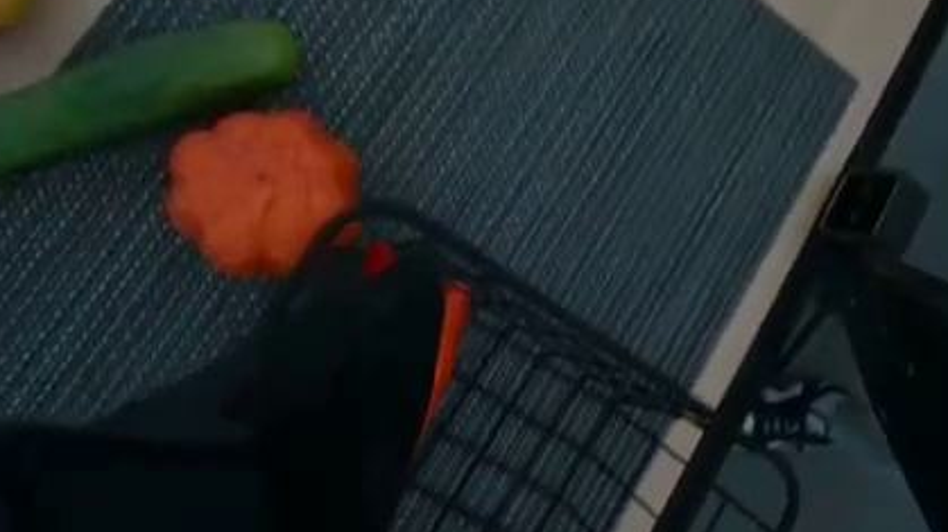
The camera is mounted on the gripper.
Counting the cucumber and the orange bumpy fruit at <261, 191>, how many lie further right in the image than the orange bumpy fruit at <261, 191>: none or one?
none
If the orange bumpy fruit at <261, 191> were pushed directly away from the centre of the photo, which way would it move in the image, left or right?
left
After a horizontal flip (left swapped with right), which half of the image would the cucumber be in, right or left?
right
